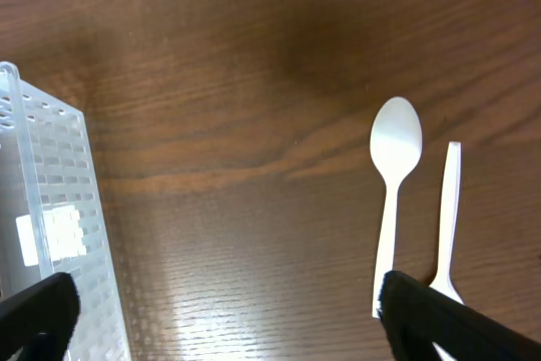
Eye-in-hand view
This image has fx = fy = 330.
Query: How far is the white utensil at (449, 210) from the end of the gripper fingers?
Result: Distance is 22.4 cm.
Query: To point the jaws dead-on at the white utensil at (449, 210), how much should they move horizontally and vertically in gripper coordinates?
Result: To center the white utensil at (449, 210) on the tool axis, the gripper moves 16.9 cm to the right and 5.0 cm down.
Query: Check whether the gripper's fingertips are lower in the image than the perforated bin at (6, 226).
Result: Yes.
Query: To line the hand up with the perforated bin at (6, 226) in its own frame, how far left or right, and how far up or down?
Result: It's 19.9 cm to the left and 9.0 cm down.
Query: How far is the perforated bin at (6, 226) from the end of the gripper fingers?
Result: Distance is 28.1 cm.
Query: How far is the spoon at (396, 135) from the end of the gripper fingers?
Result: Distance is 21.2 cm.
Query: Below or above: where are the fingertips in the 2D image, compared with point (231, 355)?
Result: In the 2D image, the fingertips are above point (231, 355).
